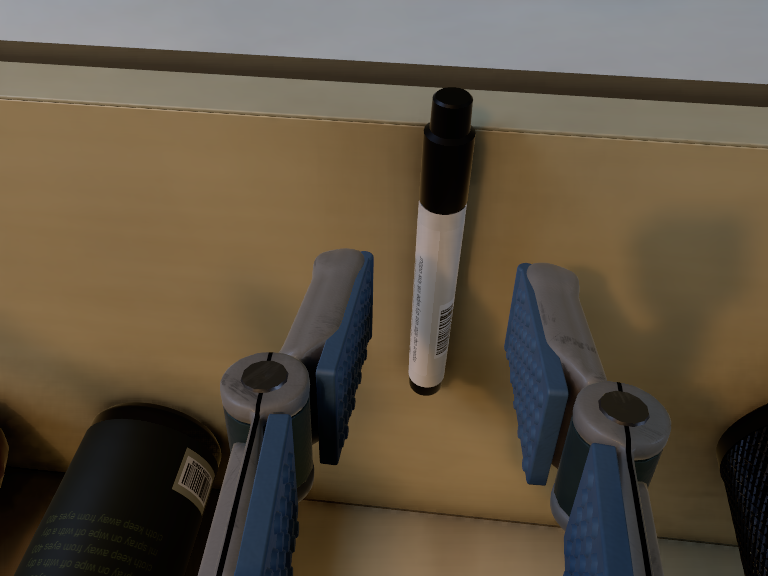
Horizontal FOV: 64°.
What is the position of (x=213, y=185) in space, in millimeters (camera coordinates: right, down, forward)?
(-52, -32, 188)

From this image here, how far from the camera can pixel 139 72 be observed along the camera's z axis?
183mm

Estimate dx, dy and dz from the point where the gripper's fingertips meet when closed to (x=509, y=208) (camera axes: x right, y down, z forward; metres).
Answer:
(0.025, -0.034, 0.047)

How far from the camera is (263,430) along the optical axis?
100 millimetres

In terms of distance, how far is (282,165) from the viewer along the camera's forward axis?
0.180m

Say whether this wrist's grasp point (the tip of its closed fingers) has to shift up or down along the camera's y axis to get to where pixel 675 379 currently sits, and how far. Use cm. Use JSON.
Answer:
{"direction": "down", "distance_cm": 2.4}

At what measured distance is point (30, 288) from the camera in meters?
0.234

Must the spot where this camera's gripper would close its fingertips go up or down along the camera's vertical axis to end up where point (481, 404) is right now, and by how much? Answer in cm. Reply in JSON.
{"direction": "down", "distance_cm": 3.8}

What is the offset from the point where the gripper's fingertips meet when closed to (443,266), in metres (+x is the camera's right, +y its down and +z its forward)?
(0.006, -0.017, 0.048)

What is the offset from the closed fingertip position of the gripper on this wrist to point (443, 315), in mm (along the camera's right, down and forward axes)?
(7, -2, 65)

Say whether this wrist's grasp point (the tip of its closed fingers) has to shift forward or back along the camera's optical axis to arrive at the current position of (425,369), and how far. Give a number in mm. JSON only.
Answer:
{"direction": "forward", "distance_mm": 86}

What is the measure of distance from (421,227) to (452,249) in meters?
0.012

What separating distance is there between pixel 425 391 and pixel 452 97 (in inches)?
4.66

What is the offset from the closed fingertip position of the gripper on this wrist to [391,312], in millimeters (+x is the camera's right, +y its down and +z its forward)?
(-10, -2, 86)

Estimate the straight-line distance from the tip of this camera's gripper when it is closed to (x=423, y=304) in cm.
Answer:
6.2

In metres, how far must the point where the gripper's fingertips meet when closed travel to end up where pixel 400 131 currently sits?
0.063

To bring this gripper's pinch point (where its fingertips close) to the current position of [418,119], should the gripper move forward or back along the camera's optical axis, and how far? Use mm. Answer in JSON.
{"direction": "forward", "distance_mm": 31}

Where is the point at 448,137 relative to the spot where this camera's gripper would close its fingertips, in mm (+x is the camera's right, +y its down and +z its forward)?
(4, -48, 18)

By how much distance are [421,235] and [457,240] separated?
0.011 metres

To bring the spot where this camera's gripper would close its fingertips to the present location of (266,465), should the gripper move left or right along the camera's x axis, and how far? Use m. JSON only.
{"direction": "left", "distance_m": 0.029}
